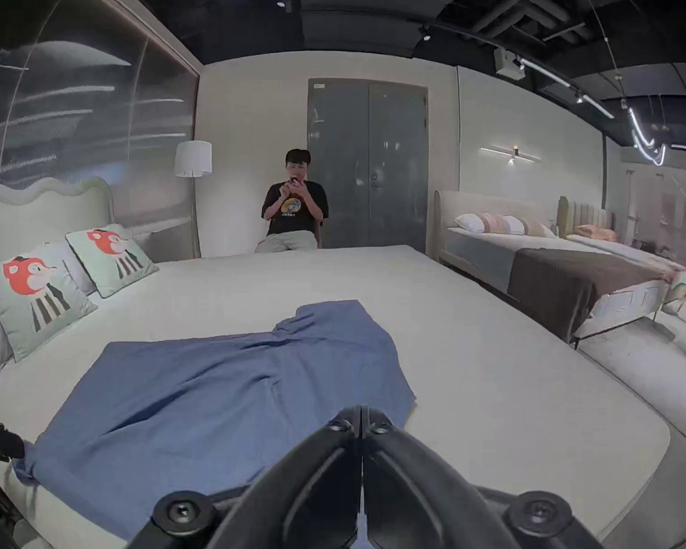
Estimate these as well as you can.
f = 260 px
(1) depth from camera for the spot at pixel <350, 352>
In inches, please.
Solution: 16.8
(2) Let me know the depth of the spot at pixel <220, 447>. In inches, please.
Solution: 9.3
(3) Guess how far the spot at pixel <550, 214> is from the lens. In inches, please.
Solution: 121.9
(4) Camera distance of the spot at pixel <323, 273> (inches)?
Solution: 37.1
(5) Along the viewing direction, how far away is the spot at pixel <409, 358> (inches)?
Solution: 16.4
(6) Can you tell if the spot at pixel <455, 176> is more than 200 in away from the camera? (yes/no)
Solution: no
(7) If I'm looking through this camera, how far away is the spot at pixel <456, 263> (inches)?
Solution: 100.6
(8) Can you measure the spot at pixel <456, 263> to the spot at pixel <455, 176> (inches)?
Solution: 48.5
